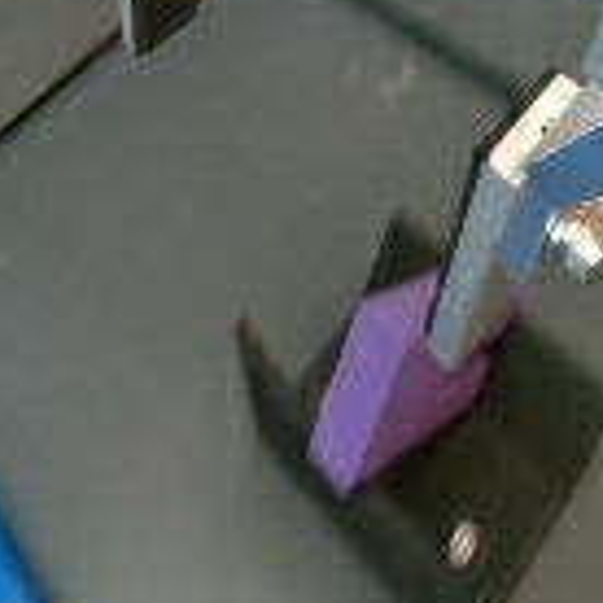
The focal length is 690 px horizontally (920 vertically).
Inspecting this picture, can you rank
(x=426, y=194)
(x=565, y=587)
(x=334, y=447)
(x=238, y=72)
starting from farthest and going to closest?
(x=238, y=72), (x=426, y=194), (x=565, y=587), (x=334, y=447)

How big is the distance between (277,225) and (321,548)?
0.147 metres

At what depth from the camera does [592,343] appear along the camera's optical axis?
0.348m

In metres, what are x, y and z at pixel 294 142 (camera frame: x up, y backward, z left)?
(0.074, -0.425, 0.005)

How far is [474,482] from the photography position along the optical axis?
0.313 metres

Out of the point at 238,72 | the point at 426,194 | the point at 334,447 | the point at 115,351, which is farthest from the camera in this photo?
the point at 238,72

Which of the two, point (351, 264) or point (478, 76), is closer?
point (351, 264)

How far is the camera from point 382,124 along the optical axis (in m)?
0.425

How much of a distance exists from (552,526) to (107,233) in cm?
26.7

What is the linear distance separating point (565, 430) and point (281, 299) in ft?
0.489

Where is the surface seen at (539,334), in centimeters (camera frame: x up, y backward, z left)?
(-1.1, -30.9, -10.4)

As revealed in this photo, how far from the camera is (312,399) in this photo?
0.337 m

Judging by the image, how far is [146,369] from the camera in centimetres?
36.0

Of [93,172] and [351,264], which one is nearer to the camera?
[351,264]

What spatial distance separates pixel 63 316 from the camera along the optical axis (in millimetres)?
380

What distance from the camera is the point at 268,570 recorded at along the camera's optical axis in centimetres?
30.9

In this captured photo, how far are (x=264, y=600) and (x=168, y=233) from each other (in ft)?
0.570

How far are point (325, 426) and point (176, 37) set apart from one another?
0.303 meters

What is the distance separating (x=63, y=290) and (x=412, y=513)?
0.713 feet

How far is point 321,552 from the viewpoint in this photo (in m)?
0.311

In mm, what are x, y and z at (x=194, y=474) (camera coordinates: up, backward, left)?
(-63, -332, 53)

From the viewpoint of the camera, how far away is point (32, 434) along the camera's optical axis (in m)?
0.348

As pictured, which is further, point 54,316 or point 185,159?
point 185,159
